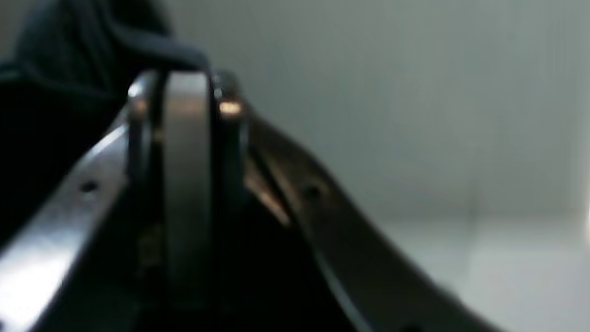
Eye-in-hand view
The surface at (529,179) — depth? 560 millimetres
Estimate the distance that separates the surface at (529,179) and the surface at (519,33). 161 millimetres
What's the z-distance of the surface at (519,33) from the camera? 451 millimetres
